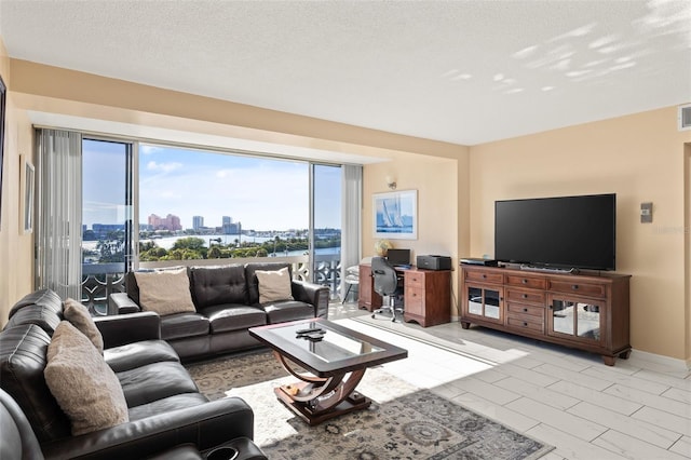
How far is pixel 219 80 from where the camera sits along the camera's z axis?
3.14 meters

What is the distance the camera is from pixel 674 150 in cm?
380

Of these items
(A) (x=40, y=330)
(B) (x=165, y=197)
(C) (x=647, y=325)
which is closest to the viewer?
(A) (x=40, y=330)

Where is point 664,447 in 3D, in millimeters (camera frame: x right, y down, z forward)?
(1977, 1348, 2453)

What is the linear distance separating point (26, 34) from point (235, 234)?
383 cm

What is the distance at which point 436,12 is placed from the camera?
6.94ft

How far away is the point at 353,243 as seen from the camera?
7.14 metres

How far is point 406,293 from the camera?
566 centimetres

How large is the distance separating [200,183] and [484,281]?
412 centimetres

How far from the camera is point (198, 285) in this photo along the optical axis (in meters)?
4.50

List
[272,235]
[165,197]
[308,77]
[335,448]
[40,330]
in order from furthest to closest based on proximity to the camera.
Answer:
[272,235], [165,197], [308,77], [335,448], [40,330]

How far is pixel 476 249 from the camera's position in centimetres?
560

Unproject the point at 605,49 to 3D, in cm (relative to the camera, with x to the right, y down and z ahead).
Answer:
(169, -118, 258)

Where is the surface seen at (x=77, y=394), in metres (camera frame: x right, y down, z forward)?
(-1.04, 0.64, 1.54)

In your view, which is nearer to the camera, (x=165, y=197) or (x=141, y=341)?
(x=141, y=341)

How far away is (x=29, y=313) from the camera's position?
2.26 meters

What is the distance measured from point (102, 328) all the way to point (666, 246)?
513cm

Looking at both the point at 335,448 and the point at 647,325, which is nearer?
the point at 335,448

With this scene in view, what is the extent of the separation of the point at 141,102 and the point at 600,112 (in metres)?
4.33

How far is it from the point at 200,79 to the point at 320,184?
12.7ft

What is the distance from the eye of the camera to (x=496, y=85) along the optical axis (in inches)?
128

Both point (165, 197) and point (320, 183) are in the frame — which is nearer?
point (165, 197)

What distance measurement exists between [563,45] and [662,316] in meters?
2.98
